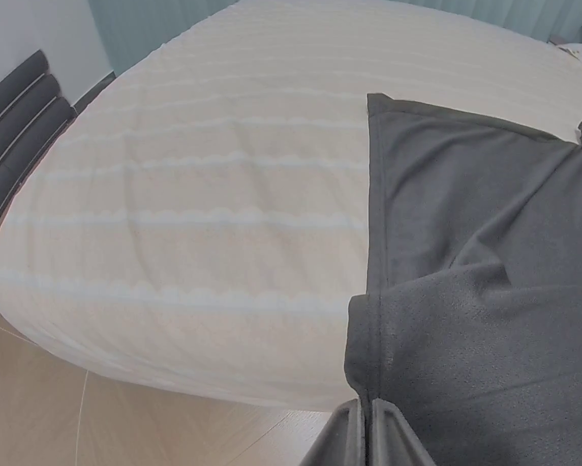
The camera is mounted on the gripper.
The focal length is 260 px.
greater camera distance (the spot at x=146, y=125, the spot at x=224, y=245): the spot at x=146, y=125
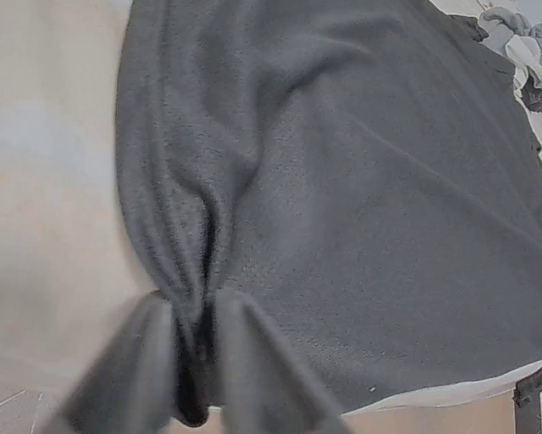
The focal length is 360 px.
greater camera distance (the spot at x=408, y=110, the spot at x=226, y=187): the spot at x=408, y=110
